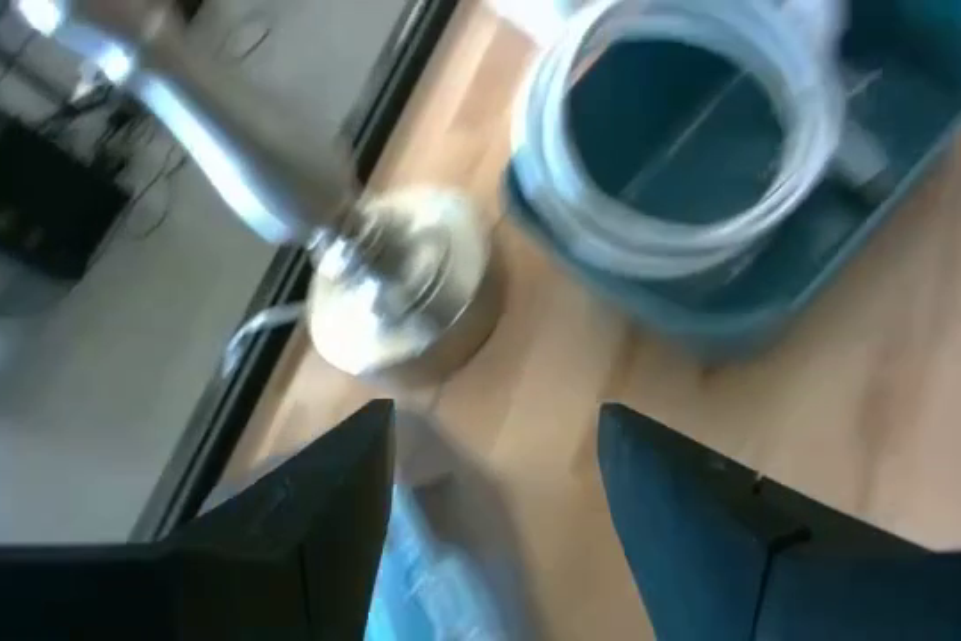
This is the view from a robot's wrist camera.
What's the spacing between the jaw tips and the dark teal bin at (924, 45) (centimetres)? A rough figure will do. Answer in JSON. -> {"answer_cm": 31}
